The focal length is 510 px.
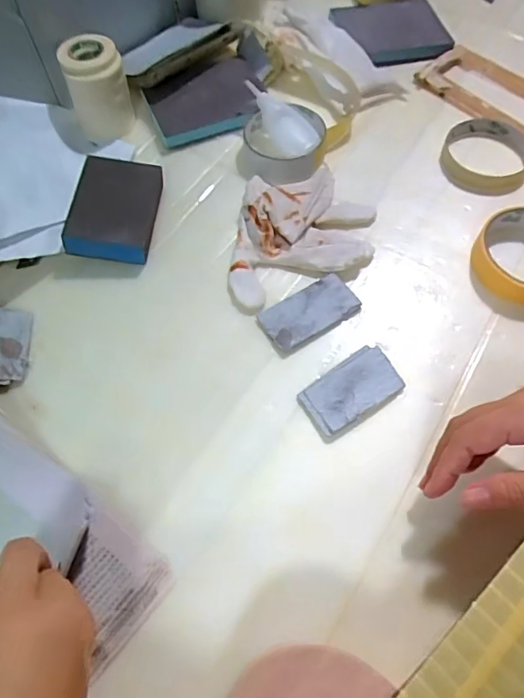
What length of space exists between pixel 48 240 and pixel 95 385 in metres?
0.143

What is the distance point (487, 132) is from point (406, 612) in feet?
1.449

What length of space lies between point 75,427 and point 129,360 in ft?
0.220

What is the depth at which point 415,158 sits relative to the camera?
1.643ft

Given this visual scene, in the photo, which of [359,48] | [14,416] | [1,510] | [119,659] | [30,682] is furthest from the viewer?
[359,48]

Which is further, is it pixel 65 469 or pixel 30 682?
pixel 65 469

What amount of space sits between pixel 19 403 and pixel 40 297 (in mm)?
98

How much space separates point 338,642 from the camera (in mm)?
312

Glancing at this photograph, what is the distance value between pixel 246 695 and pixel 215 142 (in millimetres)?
472

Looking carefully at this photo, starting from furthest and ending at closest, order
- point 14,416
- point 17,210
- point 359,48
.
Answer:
point 359,48
point 17,210
point 14,416

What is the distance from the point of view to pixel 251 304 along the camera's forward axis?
425mm

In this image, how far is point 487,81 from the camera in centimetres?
54.5

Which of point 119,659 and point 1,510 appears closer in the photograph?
point 119,659

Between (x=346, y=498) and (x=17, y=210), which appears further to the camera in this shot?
(x=17, y=210)

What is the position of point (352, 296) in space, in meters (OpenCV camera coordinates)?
(0.075, -0.044, 0.423)

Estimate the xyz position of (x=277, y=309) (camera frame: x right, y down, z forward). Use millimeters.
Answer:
(13, -32, 421)

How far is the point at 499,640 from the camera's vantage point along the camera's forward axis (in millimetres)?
256

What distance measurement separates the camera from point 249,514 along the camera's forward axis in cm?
34.9

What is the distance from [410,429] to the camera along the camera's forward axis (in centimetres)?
37.5

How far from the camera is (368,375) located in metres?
0.388

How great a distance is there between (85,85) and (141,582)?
17.36 inches

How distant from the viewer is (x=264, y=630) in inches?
12.39

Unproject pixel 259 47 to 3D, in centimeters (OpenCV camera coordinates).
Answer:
(-0.3, -33.6, 57.1)
